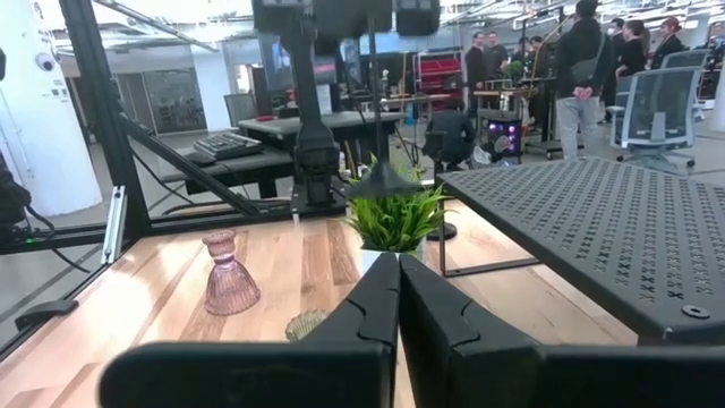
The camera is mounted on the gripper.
Would you say point (173, 75) or point (181, 374) is farther from the camera?
point (173, 75)
Would you say point (70, 260) or point (667, 79) is farther from the camera?
point (667, 79)
Would you say point (218, 145) or point (561, 282) is farther from the camera?
point (218, 145)
What's the distance from my viewpoint to point (37, 333)? Report lengths in centimetres.
41.7 centimeters
